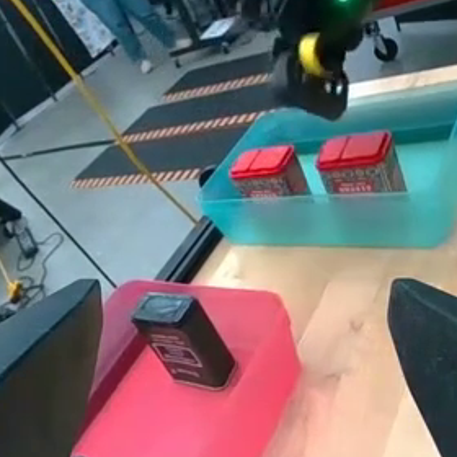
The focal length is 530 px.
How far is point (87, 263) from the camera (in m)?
2.615
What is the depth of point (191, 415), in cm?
42.9
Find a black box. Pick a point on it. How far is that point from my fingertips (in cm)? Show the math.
Where the fingertips would meet: at (242, 308), depth ≈ 11.0 cm
Black box: at (168, 317), depth ≈ 40.9 cm
Forward = object depth − fingertip depth = 40.9 − 11.0 = 29.9 cm
Right of the fingertips ≈ -2.9 cm
Down from the fingertips ≈ 5.9 cm
Distance = √(forward² + right² + down²) = √(29.9² + (-2.9)² + 5.9²) = 30.6 cm
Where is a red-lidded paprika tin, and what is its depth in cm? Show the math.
Location: (358, 164)
Opposite edges: (319, 169), (396, 160)
Apparent span = √((396 − 319)² + (169 − 160)²) = 78 px
Actual span ≈ 7.0 cm
Depth = focal length × actual span ÷ apparent span = 530 × 7.0 ÷ 78 = 47.6 cm
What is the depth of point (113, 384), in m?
0.489
